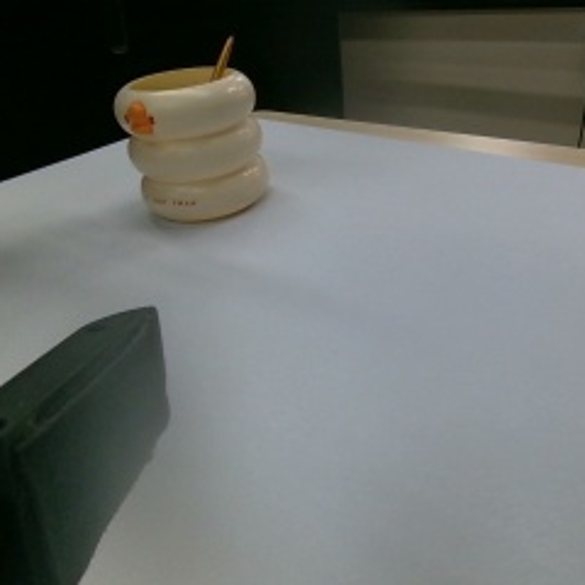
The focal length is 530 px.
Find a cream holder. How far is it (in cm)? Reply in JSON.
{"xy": [184, 113], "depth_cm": 36.0}
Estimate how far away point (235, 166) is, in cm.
39.7
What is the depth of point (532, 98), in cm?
148.4
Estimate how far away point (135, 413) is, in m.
0.08
